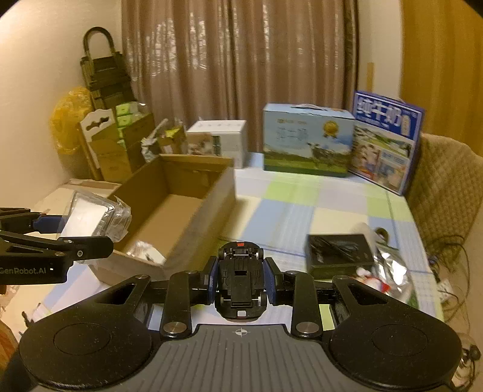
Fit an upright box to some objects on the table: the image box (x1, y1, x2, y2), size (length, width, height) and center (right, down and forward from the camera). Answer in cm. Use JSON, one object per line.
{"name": "black box", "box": [305, 234, 374, 279], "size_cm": [13.0, 7.7, 5.0], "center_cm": [18.2, 11.6, 39.2]}

